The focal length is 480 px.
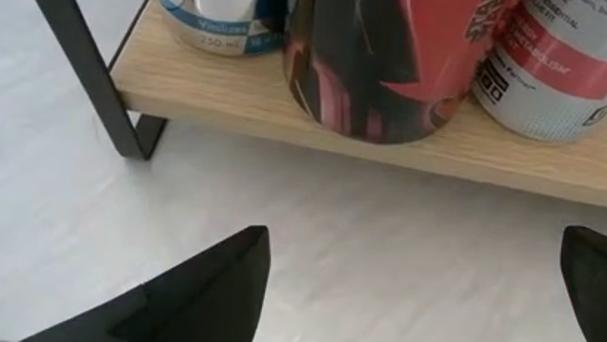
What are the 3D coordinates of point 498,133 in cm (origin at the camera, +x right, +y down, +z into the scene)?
(7.1, -1.4, 16.7)

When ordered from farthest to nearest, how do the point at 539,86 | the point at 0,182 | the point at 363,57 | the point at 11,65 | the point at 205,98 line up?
the point at 11,65
the point at 0,182
the point at 205,98
the point at 539,86
the point at 363,57

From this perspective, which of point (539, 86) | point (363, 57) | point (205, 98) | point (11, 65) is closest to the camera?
point (363, 57)

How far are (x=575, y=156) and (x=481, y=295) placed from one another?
66 mm

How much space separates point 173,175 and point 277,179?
4.2cm

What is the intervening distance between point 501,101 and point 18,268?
0.180 m

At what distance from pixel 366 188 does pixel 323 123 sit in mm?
60

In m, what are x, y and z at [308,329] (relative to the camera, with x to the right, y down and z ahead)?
(0.002, 0.058, 0.178)

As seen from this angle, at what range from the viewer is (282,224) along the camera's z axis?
197 mm

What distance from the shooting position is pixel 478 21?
10.9 centimetres

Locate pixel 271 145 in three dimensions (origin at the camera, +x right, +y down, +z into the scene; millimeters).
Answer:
(-13, -11, 214)

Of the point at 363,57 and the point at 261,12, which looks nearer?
the point at 363,57

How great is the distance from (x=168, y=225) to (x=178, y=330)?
129mm

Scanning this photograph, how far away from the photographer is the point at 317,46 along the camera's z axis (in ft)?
0.427

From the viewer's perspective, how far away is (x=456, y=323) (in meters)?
0.181

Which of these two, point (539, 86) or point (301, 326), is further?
point (301, 326)

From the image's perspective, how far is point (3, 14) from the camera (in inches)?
9.41

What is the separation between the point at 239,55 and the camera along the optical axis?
0.174 metres

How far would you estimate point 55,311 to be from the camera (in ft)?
0.584

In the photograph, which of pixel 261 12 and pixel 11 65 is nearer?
pixel 261 12

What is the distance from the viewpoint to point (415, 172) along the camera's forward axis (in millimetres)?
211

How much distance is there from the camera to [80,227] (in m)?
0.193

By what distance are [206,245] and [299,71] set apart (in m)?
0.081
